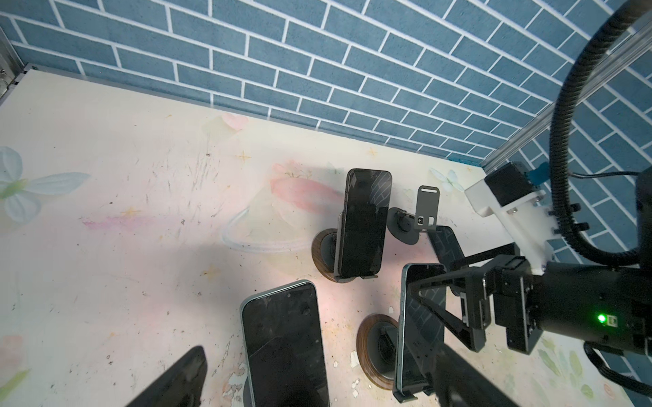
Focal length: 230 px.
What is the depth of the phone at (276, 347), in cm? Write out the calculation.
Actual size: about 7.2 cm
Edge pixels: (245, 351), (322, 342)
Size in the image = sqrt((322 - 245)^2 + (351 - 342)^2) = 78 px
Distance from the camera = focal length * actual size / size in the image = 230 * 7.2 / 78 = 21.2 cm
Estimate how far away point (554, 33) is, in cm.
49.4
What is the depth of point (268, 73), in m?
0.47
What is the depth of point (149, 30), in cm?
39.0
